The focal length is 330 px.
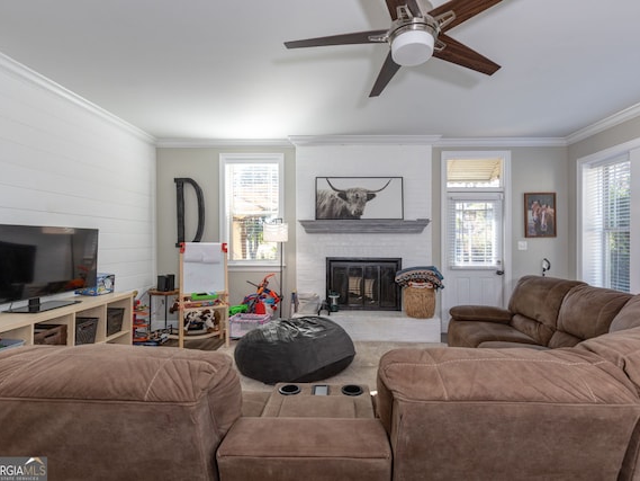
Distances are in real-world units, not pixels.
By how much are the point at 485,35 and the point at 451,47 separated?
599mm

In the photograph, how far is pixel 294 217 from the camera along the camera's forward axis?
4.58m

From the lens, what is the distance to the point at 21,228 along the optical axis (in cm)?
256

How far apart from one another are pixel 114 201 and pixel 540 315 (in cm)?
447

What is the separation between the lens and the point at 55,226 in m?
2.91

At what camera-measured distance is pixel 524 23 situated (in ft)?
6.58

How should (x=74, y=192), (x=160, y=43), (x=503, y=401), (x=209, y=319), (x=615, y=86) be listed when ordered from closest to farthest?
(x=503, y=401) → (x=160, y=43) → (x=615, y=86) → (x=74, y=192) → (x=209, y=319)

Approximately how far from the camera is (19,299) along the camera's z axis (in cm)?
254

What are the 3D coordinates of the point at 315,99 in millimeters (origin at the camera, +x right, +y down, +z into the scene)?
(-37, -1358, 3175)

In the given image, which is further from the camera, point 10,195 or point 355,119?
point 355,119

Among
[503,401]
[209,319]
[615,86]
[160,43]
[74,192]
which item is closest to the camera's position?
[503,401]

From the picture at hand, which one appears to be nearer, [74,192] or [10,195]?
[10,195]

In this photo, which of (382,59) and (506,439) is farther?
(382,59)

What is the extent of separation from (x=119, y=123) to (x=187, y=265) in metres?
1.78

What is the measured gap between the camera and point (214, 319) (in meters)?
4.30

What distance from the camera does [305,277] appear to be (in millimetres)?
4456

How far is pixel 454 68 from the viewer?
2.55m

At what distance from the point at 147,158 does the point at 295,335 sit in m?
3.25

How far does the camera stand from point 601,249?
382 centimetres

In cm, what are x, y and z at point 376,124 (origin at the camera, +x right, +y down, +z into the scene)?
(67, -137, 385)

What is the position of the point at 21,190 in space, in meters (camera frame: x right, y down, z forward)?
(-2.41, -0.40, 2.78)

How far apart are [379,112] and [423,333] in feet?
8.60

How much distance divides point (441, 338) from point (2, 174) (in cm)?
459
